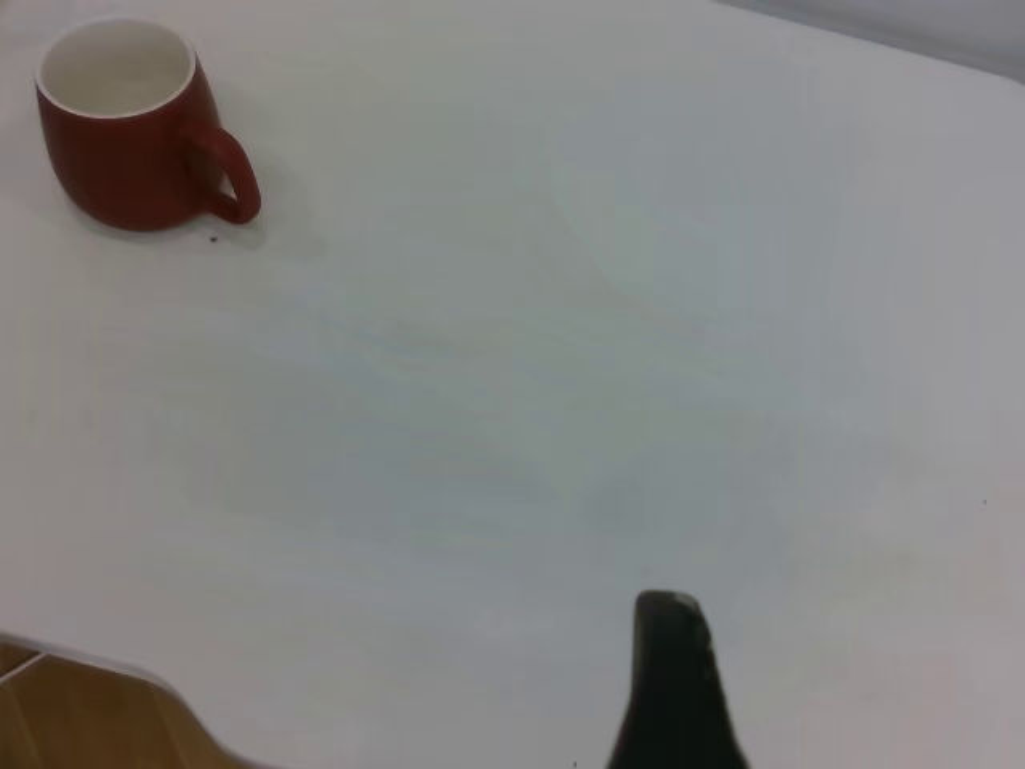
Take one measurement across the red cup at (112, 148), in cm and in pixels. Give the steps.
Physical size ≈ 9.5 cm
Edges: (56, 176), (213, 99)
Apparent size = √((213 - 56)² + (176 - 99)²) = 175 px
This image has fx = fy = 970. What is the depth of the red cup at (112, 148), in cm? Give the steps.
Distance from the camera = focal length · physical size / apparent size = 970 · 9.5 / 175 = 52.7 cm
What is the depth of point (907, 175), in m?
0.648
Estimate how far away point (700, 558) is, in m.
0.496
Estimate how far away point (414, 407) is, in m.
0.525
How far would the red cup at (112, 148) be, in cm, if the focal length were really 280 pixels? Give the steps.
Distance from the camera = focal length · physical size / apparent size = 280 · 9.5 / 175 = 15.2 cm
